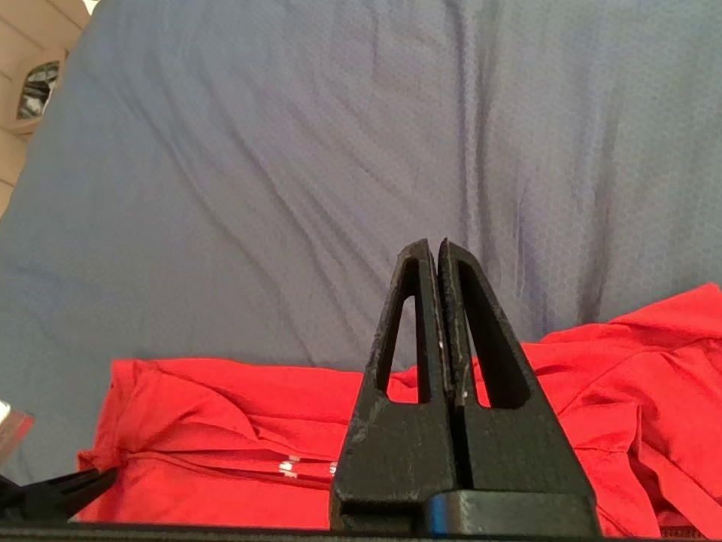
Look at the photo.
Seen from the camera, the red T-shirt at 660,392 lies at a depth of 303 millimeters.
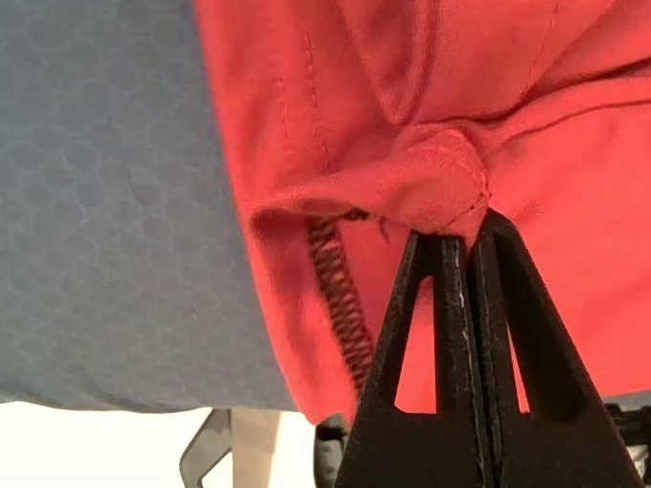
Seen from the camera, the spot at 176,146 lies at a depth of 147 millimeters.
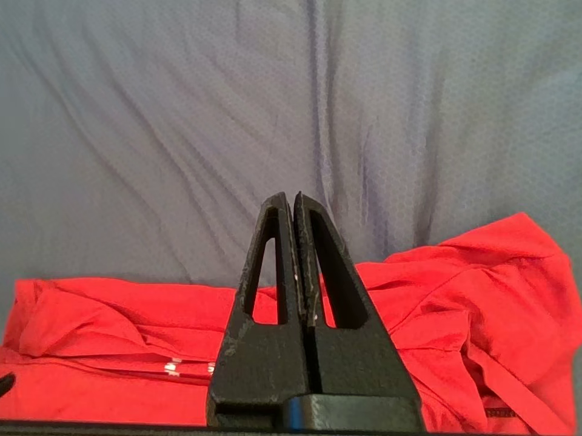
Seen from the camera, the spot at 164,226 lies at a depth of 434 millimeters.
